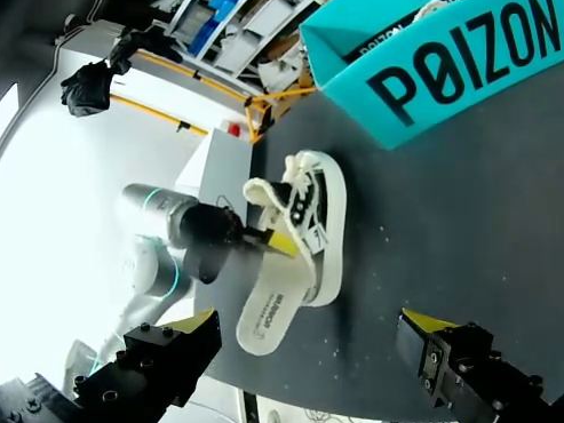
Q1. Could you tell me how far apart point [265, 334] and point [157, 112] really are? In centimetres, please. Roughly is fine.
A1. 159cm

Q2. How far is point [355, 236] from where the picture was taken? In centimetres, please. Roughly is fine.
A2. 34cm

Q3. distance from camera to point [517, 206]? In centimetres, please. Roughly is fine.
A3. 17cm

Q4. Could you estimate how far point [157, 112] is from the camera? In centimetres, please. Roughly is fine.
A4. 137cm

